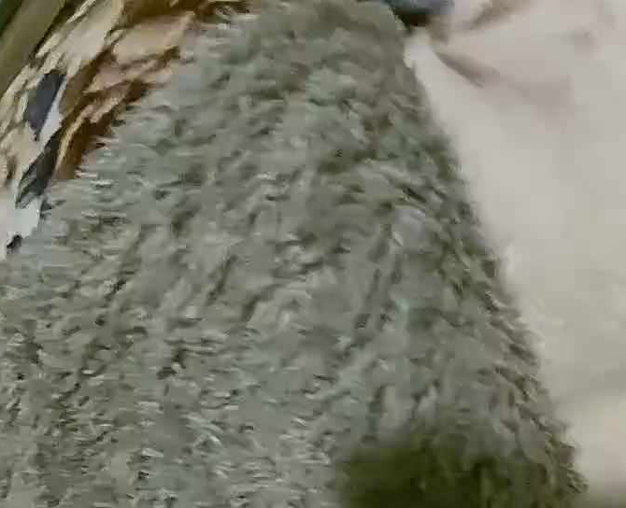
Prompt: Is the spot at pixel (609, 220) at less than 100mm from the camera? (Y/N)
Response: N.

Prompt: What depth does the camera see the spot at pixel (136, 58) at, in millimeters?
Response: 258mm.

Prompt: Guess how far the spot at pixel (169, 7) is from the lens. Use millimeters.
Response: 253mm.

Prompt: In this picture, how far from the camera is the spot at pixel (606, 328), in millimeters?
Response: 137mm.

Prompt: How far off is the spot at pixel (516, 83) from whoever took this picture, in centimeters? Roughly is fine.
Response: 15cm.

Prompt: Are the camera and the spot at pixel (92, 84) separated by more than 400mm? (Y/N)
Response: N.

